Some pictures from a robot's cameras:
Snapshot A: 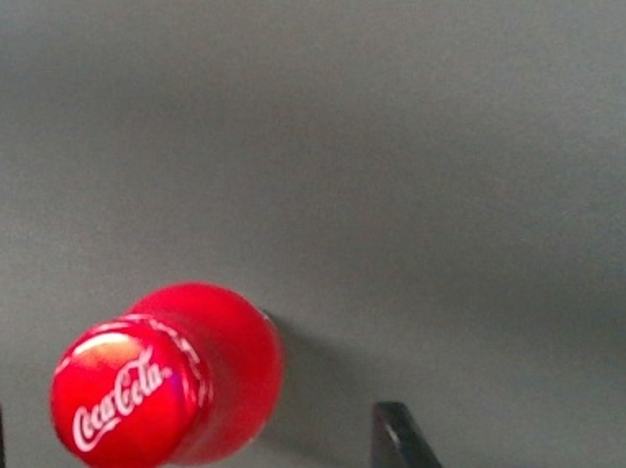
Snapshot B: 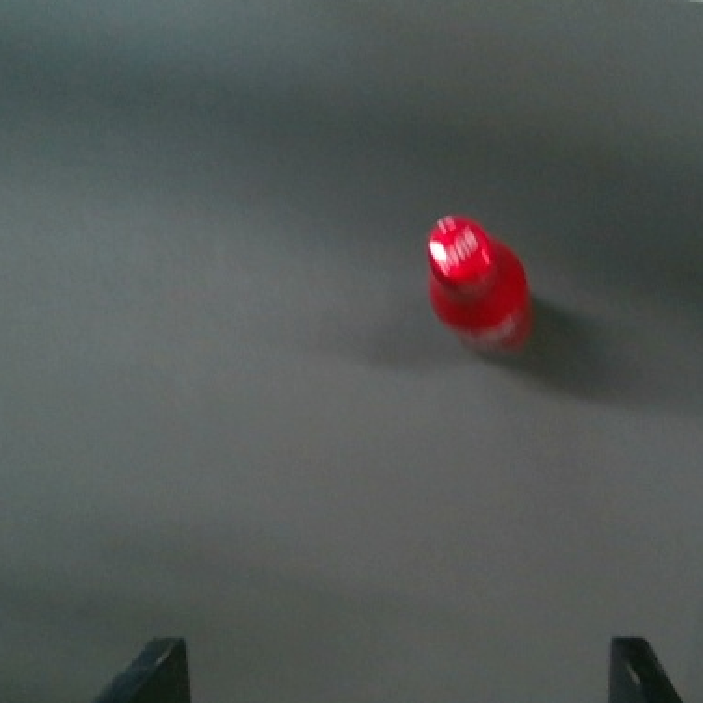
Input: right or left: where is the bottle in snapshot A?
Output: Left.
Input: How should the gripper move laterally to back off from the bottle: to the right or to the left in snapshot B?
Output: Left.
